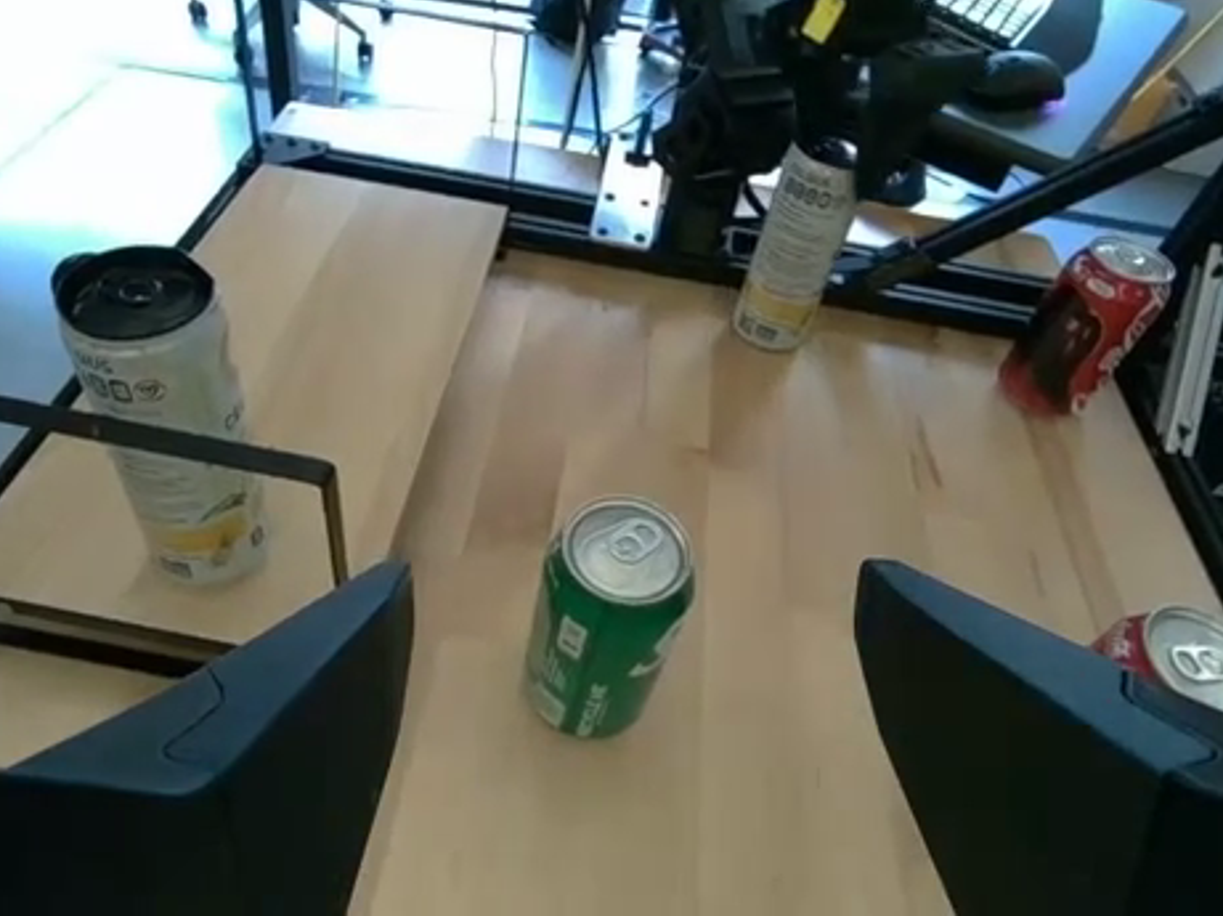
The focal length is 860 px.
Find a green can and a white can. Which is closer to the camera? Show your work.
Green can: pixel (619, 585), depth: about 34.3 cm
White can: pixel (807, 224), depth: about 58.9 cm
Comparison: 34.3 < 58.9
Closer to the camera: green can
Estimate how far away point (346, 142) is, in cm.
77.4
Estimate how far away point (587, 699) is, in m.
0.39
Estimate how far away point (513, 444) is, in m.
0.56
